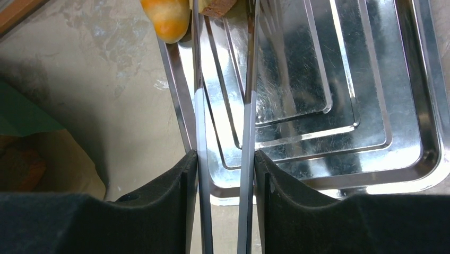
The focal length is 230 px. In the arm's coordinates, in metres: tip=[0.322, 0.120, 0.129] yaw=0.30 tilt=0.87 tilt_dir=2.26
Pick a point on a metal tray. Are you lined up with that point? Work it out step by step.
Metal tray: pixel (353, 120)
Where the gripper would land, going straight down: (270, 133)
Gap right in the picture ~ 0.081 m
Gap up in the picture ~ 0.017 m
Picture right, in the arm's axes = (cos(yaw), sin(yaw)) = (cos(0.30), sin(0.30)) = (0.955, 0.296)
Picture up, in the arm's axes = (-sin(yaw), cos(yaw)) = (-0.296, 0.955)
Move = gap right * picture right + gap up * picture up = 0.081 * (0.955, 0.296) + 0.017 * (-0.296, 0.955) = (0.072, 0.040) m
New position = tip + move = (0.322, 0.120) + (0.072, 0.040) = (0.394, 0.160) m
Length of the move = sqrt(0.072**2 + 0.040**2) = 0.082 m
Lined up (within 0.02 m)? 0.082 >= 0.02, so no
